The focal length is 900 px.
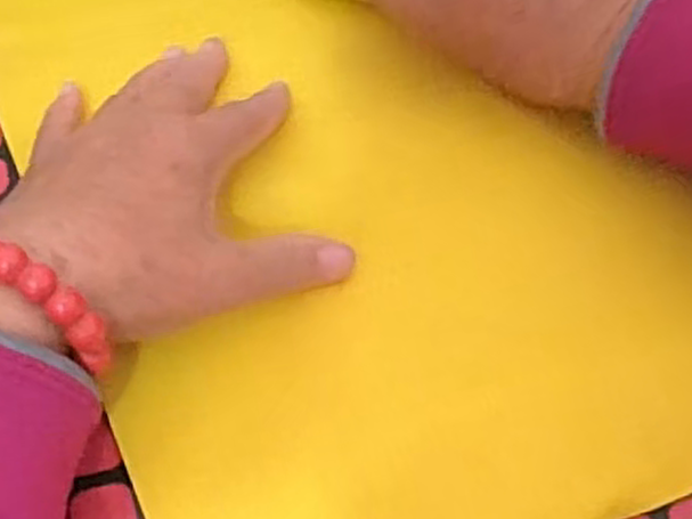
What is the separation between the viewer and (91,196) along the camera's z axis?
0.269 meters

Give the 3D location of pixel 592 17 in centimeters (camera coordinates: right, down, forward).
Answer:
(8.5, -8.5, 33.3)

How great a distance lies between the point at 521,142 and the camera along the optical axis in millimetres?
355

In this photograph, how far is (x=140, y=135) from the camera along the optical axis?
300 millimetres

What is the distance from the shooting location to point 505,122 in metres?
0.361

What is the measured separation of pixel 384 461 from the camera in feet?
0.978

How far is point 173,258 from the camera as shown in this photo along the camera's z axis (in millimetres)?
277

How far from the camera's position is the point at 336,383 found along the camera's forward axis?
0.310 metres

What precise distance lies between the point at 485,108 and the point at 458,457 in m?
0.142

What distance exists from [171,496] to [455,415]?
0.098 meters

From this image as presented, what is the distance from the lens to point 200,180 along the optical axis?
0.298 metres

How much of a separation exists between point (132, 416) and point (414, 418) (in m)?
0.094

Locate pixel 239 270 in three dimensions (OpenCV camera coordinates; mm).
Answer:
(-36, 4, 297)

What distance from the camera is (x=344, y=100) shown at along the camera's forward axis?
37.6 cm

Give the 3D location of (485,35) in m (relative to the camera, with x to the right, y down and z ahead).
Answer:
(0.050, -0.083, 0.346)

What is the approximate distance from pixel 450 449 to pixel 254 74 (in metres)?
0.179
